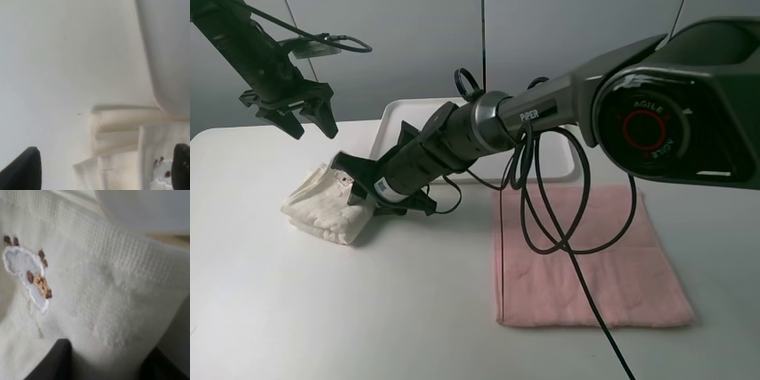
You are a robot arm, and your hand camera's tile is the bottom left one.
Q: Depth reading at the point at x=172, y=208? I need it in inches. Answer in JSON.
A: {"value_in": 4.3}
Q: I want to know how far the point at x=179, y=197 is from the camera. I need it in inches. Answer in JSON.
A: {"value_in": 4.1}
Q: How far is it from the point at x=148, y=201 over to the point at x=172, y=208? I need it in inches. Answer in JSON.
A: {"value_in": 0.5}
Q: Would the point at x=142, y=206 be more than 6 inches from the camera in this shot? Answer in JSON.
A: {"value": false}
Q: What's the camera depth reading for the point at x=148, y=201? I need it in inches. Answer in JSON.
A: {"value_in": 4.6}
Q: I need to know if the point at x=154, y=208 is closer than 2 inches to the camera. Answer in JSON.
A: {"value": false}
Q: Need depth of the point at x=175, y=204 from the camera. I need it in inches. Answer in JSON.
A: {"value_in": 4.2}
